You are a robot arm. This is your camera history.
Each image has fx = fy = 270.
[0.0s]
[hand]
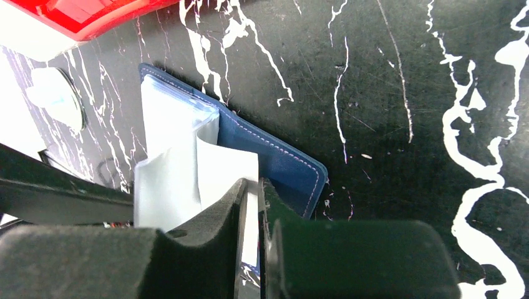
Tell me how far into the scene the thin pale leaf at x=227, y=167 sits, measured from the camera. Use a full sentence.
The photo places the thin pale leaf at x=227, y=167 at a depth of 6.2 inches.
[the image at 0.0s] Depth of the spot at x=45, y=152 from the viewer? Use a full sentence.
The camera sees the spot at x=45, y=152 at a depth of 23.6 inches.
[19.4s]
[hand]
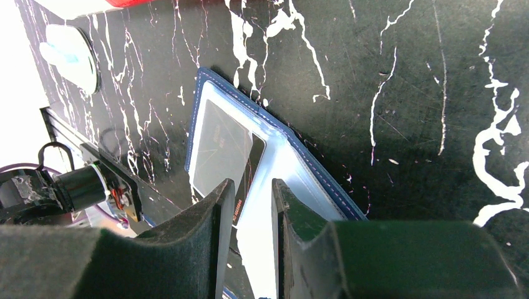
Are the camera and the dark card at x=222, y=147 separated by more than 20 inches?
no
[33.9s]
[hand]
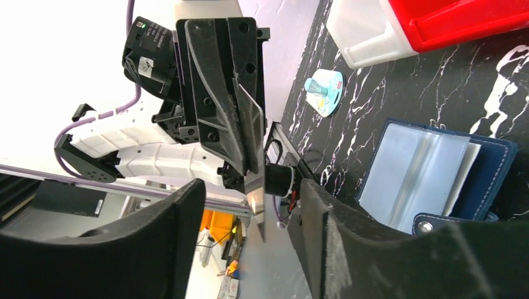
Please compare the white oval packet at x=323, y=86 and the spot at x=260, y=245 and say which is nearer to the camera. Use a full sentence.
Of the white oval packet at x=323, y=86 and the spot at x=260, y=245, the shallower in depth is the white oval packet at x=323, y=86.
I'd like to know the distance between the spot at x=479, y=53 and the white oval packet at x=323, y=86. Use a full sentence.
A straight line from the spot at x=479, y=53 to the white oval packet at x=323, y=86 would be 11.7 inches long.
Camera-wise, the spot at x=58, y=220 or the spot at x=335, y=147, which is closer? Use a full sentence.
In the depth comparison of the spot at x=58, y=220 and the spot at x=335, y=147, the closer one is the spot at x=335, y=147.
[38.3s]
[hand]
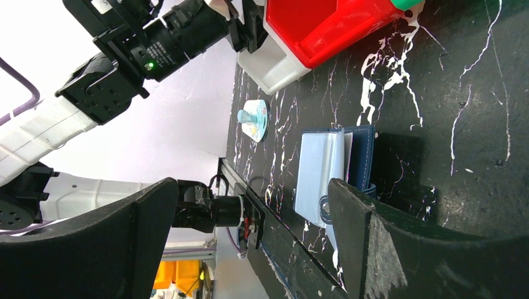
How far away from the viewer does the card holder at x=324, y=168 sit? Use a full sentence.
From where the picture was taken, the card holder at x=324, y=168 is about 10.7 inches away.
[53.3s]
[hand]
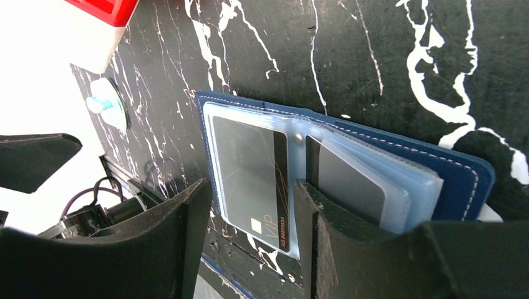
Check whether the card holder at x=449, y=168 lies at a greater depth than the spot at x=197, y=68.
no
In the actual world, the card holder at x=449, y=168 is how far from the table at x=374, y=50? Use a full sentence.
Measured point to point, the card holder at x=449, y=168 and the table at x=374, y=50 are 1.9 inches apart.
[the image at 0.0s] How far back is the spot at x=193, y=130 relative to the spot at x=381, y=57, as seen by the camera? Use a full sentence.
Behind the spot at x=381, y=57, at a greater camera distance, sits the spot at x=193, y=130, by 2.2 inches.
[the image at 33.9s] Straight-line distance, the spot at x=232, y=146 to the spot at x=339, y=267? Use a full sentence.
A straight line from the spot at x=232, y=146 to the spot at x=339, y=267 would be 4.8 inches long.
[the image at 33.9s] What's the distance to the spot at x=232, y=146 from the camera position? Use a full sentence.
The camera is separated from the spot at x=232, y=146 by 7.2 inches.
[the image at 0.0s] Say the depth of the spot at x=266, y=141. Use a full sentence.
Judging by eye, the spot at x=266, y=141 is 5.7 inches from the camera.
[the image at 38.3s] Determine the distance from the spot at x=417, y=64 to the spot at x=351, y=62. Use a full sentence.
The spot at x=351, y=62 lies at a distance from the spot at x=417, y=64 of about 3.2 inches.
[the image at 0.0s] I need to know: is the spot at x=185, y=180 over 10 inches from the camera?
no
